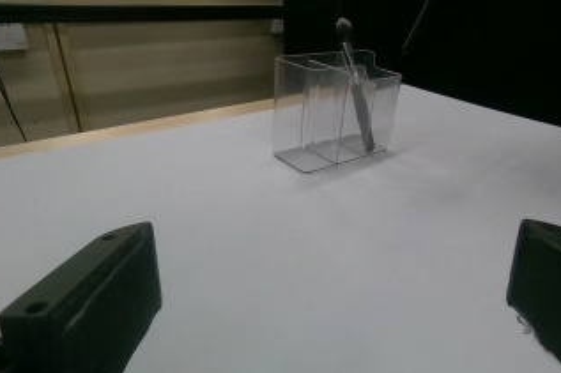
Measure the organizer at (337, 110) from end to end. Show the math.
Actual size ≈ 12.1 cm
Edge pixels: (337, 52), (337, 163)
Size in the image = 163 - 52 = 111 px
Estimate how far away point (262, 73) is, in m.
1.843
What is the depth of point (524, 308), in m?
0.088
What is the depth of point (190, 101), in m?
1.650
